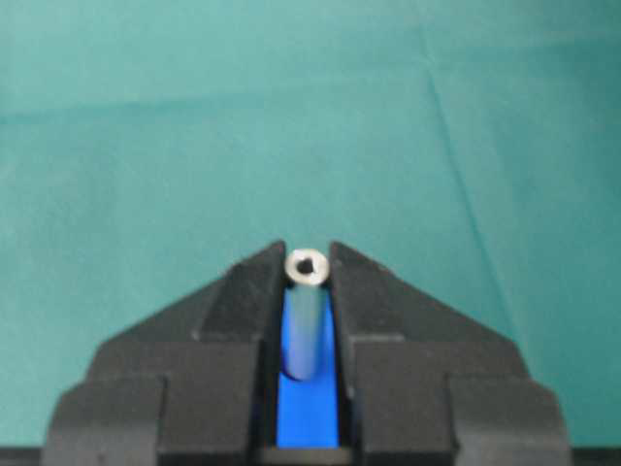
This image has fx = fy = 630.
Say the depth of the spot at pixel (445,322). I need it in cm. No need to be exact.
10 cm
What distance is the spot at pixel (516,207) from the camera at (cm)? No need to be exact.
28 cm
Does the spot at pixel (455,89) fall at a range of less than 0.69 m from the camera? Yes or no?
Yes
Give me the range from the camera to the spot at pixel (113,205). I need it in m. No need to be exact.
0.28 m
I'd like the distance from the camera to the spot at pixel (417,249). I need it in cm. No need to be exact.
27 cm
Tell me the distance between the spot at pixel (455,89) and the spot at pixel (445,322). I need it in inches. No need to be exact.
9 in
